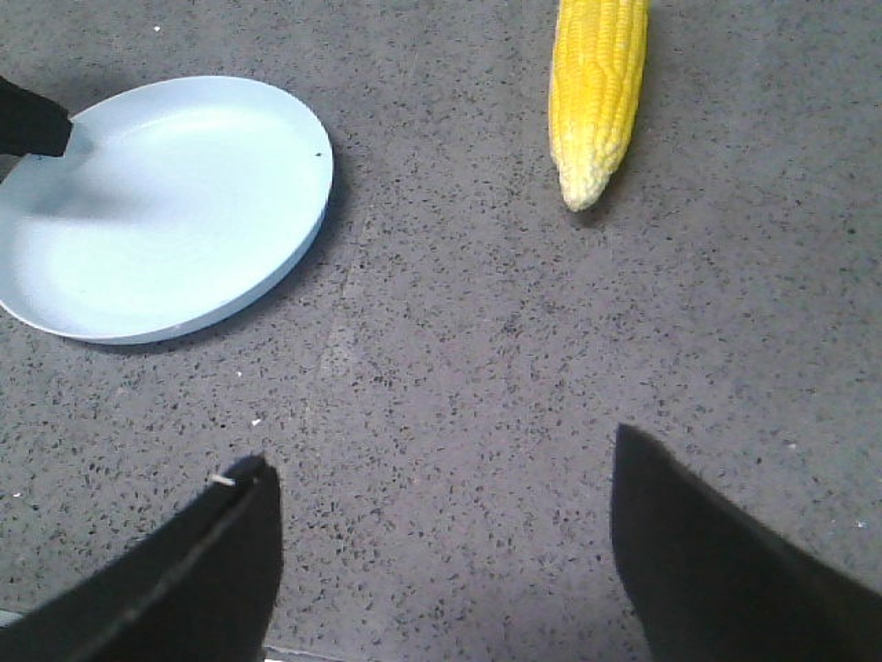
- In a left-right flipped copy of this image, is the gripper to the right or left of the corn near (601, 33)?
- Right
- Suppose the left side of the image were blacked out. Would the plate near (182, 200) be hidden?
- Yes
